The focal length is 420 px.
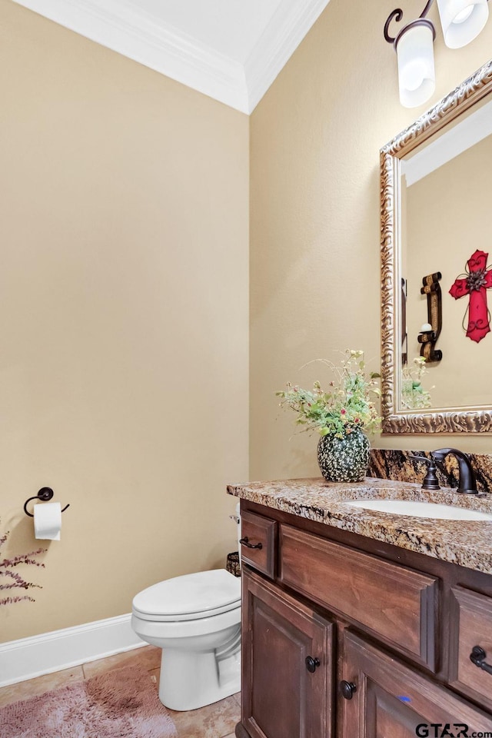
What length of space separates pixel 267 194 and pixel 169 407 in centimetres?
130

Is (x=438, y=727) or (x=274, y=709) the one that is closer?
(x=438, y=727)

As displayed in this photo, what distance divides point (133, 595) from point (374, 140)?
2295mm

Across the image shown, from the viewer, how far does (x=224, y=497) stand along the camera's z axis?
2330mm

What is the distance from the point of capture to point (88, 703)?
1.61m

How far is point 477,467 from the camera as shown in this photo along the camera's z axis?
117cm

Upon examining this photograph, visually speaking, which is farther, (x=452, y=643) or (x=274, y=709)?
(x=274, y=709)

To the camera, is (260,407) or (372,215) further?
(260,407)

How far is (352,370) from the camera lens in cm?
172

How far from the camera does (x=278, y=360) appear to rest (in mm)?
2211

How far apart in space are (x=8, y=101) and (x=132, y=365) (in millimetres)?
1329

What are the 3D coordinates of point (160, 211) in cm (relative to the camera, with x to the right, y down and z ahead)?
(-46, -85, 227)

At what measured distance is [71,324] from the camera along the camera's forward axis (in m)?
2.01

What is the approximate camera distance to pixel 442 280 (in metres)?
1.35

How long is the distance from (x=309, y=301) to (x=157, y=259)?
858mm

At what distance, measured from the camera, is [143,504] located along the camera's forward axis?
6.95 ft

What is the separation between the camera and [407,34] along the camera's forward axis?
1379 millimetres

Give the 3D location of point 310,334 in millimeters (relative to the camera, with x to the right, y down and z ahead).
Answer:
(304, -160, 1969)

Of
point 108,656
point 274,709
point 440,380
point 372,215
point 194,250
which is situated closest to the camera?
point 274,709

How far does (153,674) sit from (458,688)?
1.58 m

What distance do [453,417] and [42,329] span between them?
1733 millimetres

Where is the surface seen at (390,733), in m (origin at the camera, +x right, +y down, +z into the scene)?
(0.26, 0.66, 0.77)

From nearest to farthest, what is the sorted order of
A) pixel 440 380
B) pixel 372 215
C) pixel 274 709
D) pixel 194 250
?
pixel 274 709
pixel 440 380
pixel 372 215
pixel 194 250
